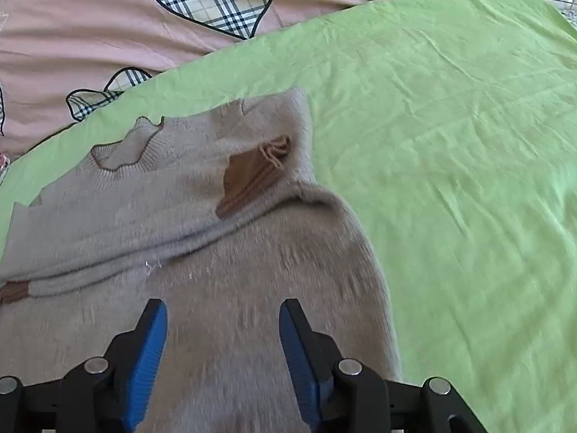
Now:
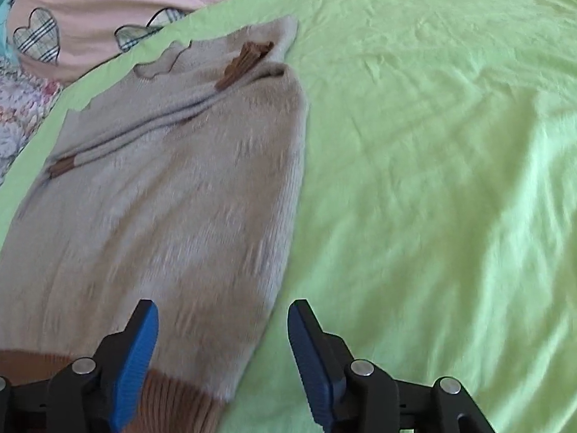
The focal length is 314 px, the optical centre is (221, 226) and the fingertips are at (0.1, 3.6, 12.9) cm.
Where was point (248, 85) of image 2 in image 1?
[272, 218]
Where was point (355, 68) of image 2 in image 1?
[425, 198]
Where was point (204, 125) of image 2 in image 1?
[208, 278]
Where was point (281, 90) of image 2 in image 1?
[337, 246]
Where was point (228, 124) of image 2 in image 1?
[253, 292]
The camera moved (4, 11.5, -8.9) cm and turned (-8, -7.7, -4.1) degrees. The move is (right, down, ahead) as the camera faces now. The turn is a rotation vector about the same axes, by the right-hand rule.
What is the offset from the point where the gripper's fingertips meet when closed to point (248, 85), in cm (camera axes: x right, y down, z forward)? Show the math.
Same point in image 1: (272, 218)
Lens distortion: too large to triangulate
Depth ≈ 30.7 cm
Right of the camera ≈ 2.9 cm
Down from the camera ≈ -14.8 cm
Offset = (right, down, depth) - fingertips = (2.9, -14.8, 30.7) - (0.1, 3.6, 12.9) = (2.8, -18.4, 17.8) cm
Between the fingers? no
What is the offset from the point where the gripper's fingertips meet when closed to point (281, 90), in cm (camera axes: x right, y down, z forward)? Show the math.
Same point in image 1: (337, 246)
Lens distortion: too large to triangulate
Depth ≈ 25.6 cm
Right of the camera ≈ 5.3 cm
Down from the camera ≈ -12.0 cm
Offset = (right, down, depth) - fingertips = (5.3, -12.0, 25.6) - (0.1, 3.6, 12.9) = (5.2, -15.6, 12.7) cm
Between the fingers? no
